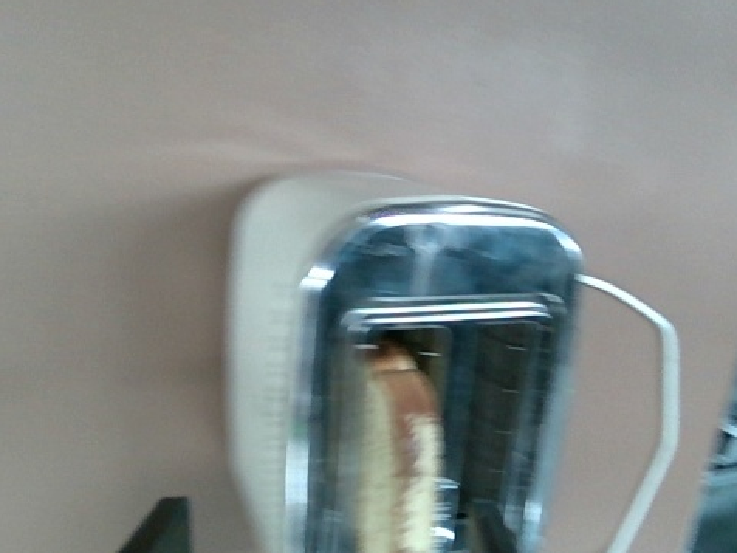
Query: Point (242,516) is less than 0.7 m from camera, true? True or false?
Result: True.
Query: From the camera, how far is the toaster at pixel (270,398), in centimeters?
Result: 30.1 cm, roughly.
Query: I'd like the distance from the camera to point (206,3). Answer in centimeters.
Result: Its depth is about 37.5 cm.
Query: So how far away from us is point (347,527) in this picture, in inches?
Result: 11.4 in or so.
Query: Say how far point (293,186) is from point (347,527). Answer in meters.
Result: Somewhere around 0.198 m.
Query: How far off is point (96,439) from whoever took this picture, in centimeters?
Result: Somewhere near 41.0 cm.
